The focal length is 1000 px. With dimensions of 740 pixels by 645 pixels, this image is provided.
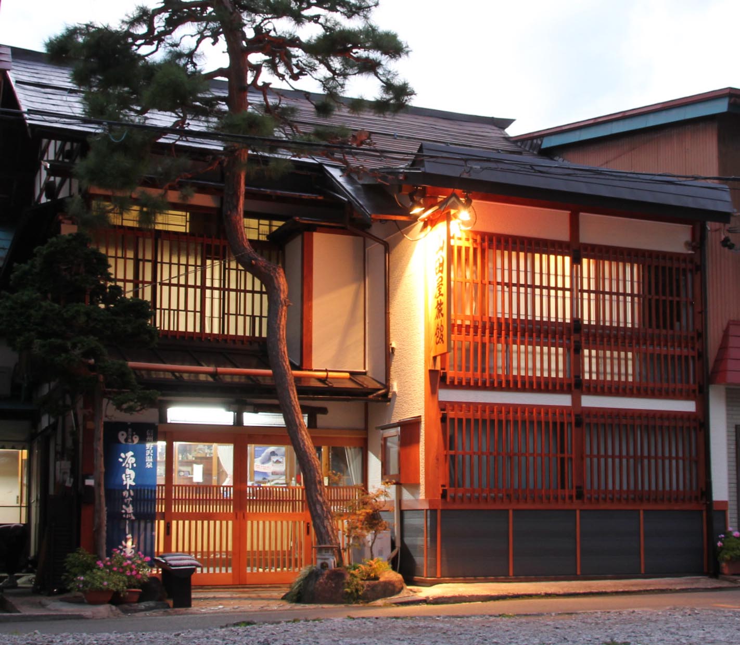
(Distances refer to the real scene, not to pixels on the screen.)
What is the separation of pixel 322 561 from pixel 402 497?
123 inches

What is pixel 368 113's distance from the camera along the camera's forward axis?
22.6m

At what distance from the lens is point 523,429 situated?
16.9 m

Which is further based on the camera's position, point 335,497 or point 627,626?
point 335,497

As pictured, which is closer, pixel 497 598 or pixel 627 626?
pixel 627 626

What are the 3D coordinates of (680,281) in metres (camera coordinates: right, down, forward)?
(5.70, -0.75, 18.36)

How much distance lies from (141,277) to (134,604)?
230 inches

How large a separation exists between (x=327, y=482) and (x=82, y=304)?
5838 mm

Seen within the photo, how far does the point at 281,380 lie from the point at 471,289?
3839 millimetres

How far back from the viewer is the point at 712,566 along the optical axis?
17578 millimetres

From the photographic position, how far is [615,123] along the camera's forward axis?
20766 mm

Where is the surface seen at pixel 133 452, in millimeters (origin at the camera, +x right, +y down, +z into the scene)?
(-3788, 2084, 16000)

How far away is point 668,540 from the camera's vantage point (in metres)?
17.5

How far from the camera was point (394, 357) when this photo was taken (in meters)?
17.6

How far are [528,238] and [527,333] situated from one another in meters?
1.67

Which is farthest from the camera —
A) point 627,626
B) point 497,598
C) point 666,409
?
point 666,409

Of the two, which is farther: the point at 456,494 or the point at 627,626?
the point at 456,494

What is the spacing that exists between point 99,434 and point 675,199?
417 inches

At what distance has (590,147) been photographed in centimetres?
2203

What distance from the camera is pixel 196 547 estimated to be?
16547mm

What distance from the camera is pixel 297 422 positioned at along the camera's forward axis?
14703 mm

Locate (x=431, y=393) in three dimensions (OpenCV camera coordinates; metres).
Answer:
(1.00, 1.16, 16.34)

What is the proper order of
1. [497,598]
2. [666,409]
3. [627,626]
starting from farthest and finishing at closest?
1. [666,409]
2. [497,598]
3. [627,626]
